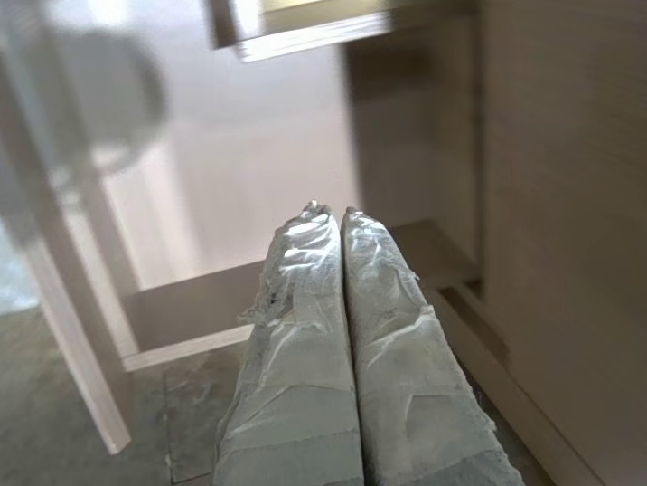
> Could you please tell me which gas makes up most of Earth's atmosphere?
Nitrogen makes up most of Earth's atmosphere.
> When you look at this picture and think about how far things are from the camera, which would you say is nearer, the point at pixel [248, 162] or the point at [167, 376]?
The point at pixel [248, 162]
> What's the z-distance of the point at [125, 59] from the camera?
21.9 in
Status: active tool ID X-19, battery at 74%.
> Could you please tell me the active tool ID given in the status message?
The active tool ID is X-19.
> How far off is the point at [14, 295] from whoever took this picture?
35.5 in
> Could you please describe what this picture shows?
Two gripper fingers wrapped in worn, greyish tape point toward what looks like pale wooden furniture with open compartments, above a grey-brown floor.
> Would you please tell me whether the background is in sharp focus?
No, the background looks soft and blurry.
